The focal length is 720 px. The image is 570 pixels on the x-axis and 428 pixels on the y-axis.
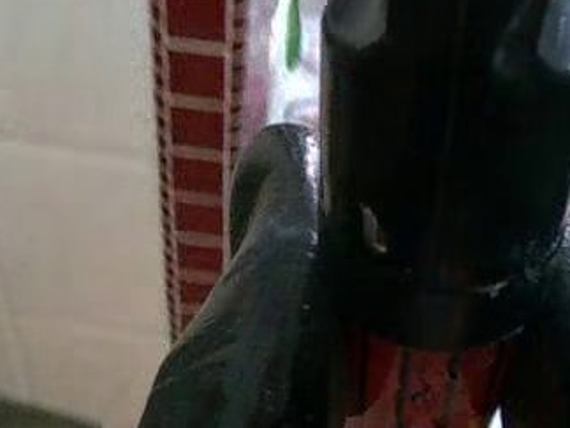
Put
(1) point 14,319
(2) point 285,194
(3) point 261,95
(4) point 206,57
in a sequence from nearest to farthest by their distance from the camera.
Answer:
(2) point 285,194 < (4) point 206,57 < (3) point 261,95 < (1) point 14,319

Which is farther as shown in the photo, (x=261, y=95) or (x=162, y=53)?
(x=261, y=95)

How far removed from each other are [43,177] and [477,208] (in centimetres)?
66.4

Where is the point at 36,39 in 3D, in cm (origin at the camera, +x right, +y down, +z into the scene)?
(-19.6, -13.9, 58.2)

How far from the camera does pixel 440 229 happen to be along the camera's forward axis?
0.199ft

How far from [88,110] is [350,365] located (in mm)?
574

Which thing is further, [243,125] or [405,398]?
[243,125]

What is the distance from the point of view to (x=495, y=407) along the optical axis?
8.5 cm

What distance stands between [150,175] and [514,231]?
607mm

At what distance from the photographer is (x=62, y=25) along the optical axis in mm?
568

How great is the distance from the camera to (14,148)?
0.664 m

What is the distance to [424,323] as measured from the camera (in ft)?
0.225

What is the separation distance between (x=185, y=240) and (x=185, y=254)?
0.018 metres

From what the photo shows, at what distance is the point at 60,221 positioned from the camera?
0.712 m

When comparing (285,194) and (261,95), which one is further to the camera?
(261,95)

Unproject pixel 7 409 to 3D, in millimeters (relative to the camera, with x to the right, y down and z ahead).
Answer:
(-339, 239, 938)

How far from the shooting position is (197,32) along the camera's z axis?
0.537 m

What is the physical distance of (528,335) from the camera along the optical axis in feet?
0.230

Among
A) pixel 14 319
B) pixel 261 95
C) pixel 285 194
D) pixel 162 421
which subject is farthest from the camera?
pixel 14 319

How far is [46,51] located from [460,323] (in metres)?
0.577

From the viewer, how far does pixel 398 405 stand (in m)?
0.082

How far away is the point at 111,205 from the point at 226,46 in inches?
8.57

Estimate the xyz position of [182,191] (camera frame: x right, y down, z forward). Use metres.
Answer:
(-0.090, -0.021, 0.640)
